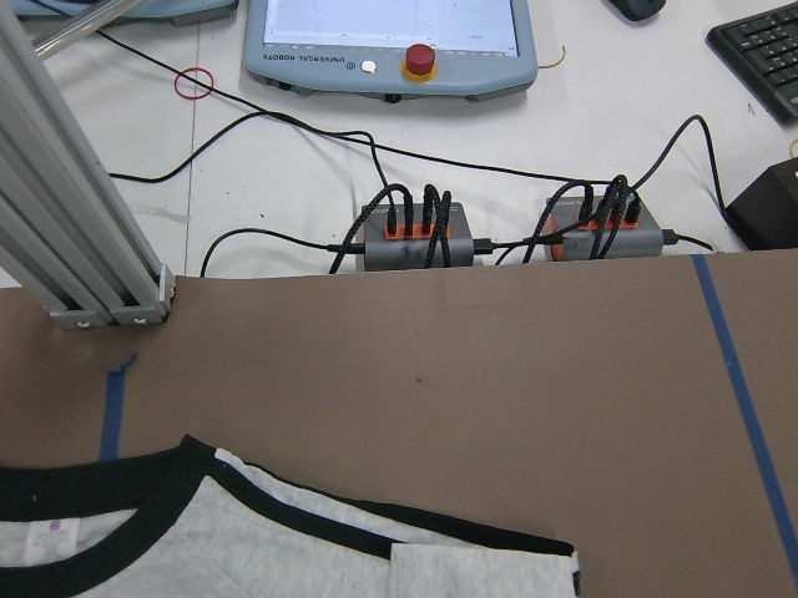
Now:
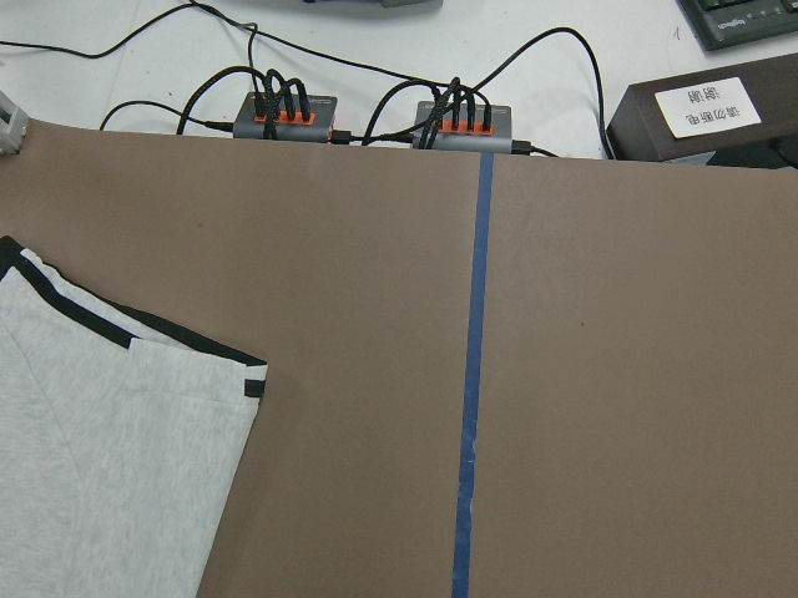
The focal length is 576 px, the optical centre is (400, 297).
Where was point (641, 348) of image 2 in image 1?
out of view
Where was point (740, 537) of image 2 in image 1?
out of view
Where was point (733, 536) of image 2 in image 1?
out of view
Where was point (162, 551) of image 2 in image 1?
out of view
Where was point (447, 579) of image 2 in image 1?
out of view
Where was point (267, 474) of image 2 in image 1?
out of view
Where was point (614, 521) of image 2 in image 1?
out of view
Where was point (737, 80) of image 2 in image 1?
out of view
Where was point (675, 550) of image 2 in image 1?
out of view
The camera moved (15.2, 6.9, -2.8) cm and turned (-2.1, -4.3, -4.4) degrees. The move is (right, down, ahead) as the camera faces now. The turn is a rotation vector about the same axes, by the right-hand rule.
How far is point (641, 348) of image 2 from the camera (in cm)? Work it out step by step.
Match in image 1: out of view, so can't triangulate
Depth by eye ≈ 40.2 cm
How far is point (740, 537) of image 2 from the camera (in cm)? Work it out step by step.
Match in image 1: out of view, so can't triangulate
Depth by eye ≈ 36.1 cm
